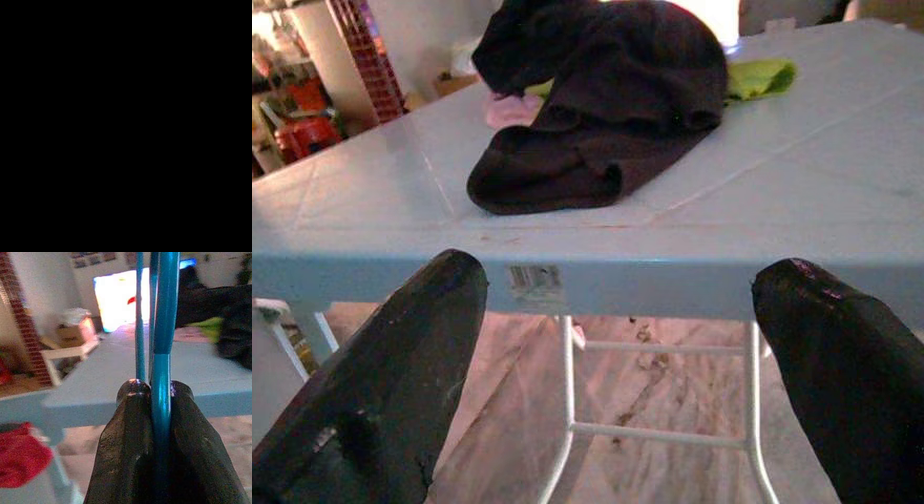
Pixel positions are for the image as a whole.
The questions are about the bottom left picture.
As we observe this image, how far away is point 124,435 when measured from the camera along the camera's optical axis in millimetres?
62

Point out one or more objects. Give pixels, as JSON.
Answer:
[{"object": "blue hanger", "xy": [161, 315]}]

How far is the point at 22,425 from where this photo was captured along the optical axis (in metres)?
0.619

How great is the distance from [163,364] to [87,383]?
294mm

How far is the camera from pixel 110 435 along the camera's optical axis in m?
0.065

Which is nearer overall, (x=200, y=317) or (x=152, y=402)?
(x=152, y=402)

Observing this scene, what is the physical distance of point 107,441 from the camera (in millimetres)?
63

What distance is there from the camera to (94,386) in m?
0.337

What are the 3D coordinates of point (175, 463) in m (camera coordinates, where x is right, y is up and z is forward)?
(0.015, -0.025, 0.061)

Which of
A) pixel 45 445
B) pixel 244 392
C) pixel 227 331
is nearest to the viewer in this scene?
pixel 244 392

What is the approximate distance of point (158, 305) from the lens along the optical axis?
6.6 centimetres

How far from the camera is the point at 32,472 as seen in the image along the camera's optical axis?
44.9 centimetres

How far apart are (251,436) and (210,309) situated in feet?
3.067

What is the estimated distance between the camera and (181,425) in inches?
2.49

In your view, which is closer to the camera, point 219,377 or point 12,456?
point 219,377

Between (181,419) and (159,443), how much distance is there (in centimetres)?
1.0

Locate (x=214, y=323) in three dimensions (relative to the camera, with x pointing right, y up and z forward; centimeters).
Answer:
(20.1, 12.3, 46.8)

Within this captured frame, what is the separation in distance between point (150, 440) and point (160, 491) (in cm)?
1.7
